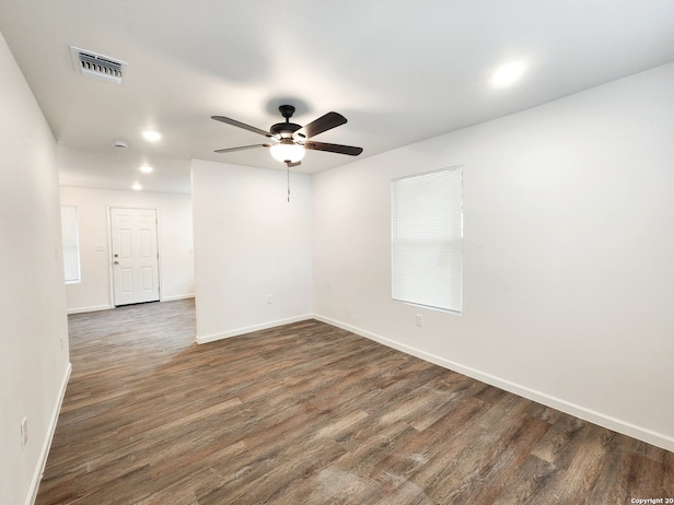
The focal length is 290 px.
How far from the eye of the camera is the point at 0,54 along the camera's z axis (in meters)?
1.41

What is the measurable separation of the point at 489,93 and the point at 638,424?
2.57m

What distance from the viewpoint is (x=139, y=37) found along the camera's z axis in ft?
4.95

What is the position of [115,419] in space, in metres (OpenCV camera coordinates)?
(-1.76, 1.32, 2.29)

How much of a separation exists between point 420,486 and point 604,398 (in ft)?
5.25

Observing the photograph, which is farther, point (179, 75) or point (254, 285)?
point (254, 285)

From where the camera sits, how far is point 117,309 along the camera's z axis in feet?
19.2

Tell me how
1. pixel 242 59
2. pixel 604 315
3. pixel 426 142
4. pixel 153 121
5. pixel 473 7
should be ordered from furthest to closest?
pixel 426 142
pixel 153 121
pixel 604 315
pixel 242 59
pixel 473 7

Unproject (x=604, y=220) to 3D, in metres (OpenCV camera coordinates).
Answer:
(1.94, -0.24, 2.15)

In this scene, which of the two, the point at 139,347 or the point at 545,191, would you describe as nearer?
the point at 545,191

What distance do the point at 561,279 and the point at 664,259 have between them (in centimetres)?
57

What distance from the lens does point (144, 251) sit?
639 centimetres

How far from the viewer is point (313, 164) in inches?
165

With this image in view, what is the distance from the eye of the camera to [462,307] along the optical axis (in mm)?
3004

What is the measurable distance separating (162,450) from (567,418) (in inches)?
117

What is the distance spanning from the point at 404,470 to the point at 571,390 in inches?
61.2

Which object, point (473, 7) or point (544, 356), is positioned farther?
point (544, 356)

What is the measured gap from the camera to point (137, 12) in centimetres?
135

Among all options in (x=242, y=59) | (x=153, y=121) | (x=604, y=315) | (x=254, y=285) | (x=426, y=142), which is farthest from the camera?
(x=254, y=285)

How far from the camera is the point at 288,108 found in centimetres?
227

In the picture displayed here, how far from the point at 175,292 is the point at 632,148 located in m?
7.70

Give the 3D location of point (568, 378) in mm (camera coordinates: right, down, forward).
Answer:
(1832, 999, 2349)

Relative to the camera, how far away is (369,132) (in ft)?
9.79
